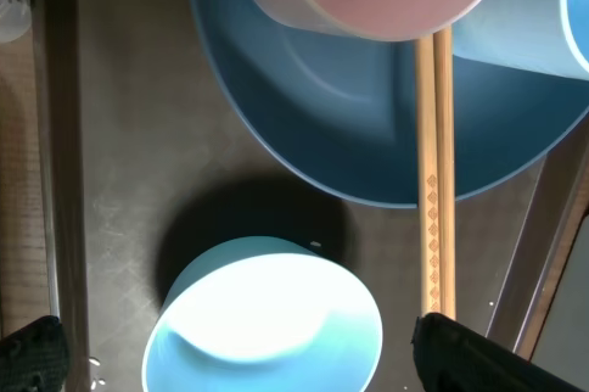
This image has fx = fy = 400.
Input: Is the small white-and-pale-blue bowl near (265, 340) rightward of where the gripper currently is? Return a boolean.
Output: True
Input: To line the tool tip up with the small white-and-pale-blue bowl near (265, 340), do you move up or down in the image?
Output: Down
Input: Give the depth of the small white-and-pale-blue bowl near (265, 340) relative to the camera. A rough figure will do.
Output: 10in
